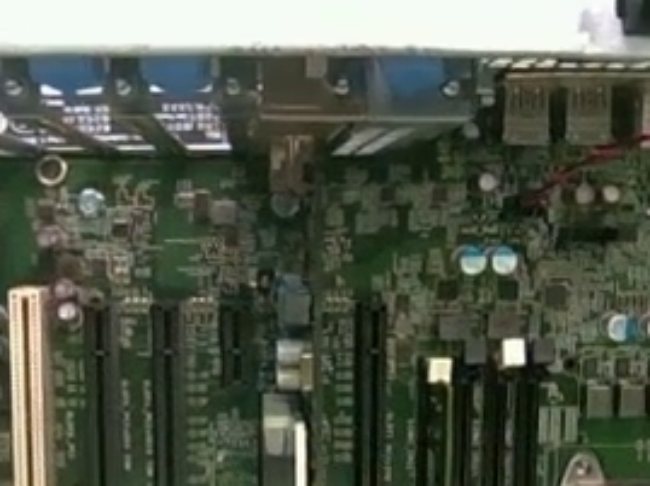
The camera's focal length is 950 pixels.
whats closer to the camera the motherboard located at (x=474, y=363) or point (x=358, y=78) point (x=358, y=78)
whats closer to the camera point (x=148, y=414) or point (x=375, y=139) point (x=375, y=139)
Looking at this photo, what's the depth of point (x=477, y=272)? 11.4 in
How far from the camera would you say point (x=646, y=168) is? 11.6 in
